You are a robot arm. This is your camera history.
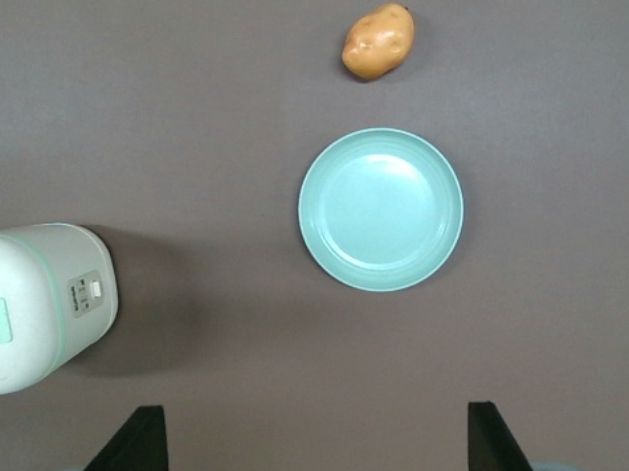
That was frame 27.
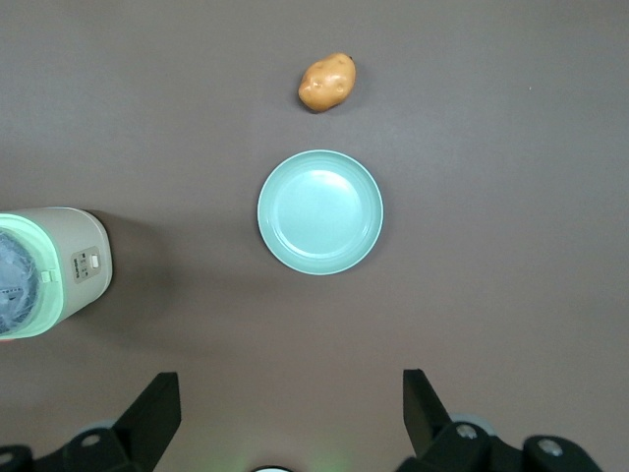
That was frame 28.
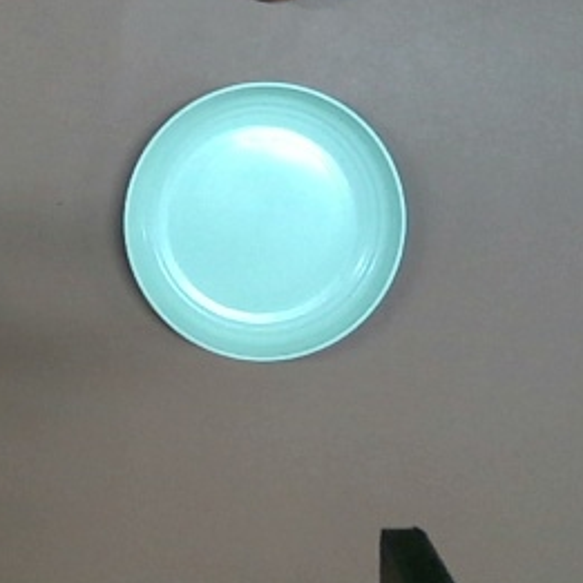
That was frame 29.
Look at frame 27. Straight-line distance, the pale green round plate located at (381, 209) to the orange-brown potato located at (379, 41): 19.7 cm.
